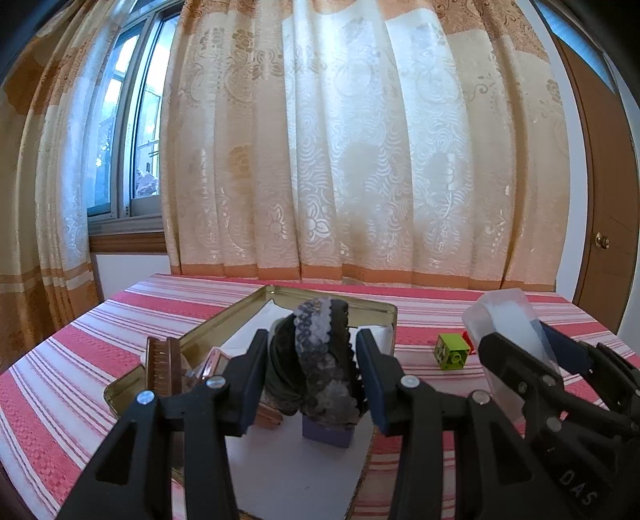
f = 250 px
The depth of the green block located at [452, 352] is 0.244 metres.
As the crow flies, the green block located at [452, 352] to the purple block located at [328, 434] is 0.179 metres.
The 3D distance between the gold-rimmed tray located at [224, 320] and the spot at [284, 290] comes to 0.113 metres.
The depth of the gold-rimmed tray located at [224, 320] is 0.283 metres.
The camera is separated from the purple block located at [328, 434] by 0.155 metres.
